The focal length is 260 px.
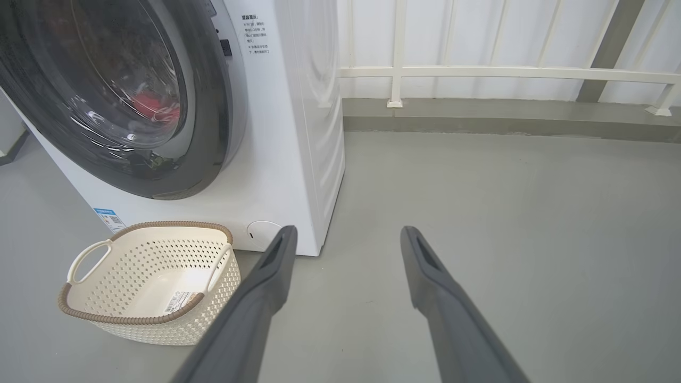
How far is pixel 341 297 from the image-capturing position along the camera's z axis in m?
0.54

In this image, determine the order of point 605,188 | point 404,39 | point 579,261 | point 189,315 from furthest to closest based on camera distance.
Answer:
point 404,39
point 605,188
point 579,261
point 189,315

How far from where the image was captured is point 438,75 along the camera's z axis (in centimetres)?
107.2

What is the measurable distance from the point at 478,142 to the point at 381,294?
0.79 m

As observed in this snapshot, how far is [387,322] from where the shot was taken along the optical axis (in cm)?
48.9

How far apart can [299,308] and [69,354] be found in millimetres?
455

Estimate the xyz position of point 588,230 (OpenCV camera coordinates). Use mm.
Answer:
(620, 101, 622)

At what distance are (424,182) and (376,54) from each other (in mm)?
611

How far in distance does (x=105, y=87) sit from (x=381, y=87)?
3.242 feet

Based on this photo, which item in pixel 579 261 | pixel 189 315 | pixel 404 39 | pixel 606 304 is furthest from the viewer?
pixel 404 39

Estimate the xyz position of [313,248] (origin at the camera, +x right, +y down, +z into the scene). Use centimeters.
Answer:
(-5.6, 13.2, 58.9)

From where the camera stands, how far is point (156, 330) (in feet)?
1.29

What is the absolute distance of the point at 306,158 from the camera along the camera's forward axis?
47.7cm

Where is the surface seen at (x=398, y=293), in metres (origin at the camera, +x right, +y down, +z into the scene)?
(0.124, 0.213, 0.534)

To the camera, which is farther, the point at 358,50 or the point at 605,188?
the point at 358,50

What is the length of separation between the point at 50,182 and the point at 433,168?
4.899 ft

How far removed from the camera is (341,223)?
71.9cm

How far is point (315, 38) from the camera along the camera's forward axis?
1.574 ft

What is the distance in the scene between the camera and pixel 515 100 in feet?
3.86

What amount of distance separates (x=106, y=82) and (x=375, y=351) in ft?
2.43

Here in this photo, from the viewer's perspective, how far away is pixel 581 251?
57.6 cm

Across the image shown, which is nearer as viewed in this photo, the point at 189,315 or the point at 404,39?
the point at 189,315

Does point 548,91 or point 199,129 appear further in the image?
point 548,91
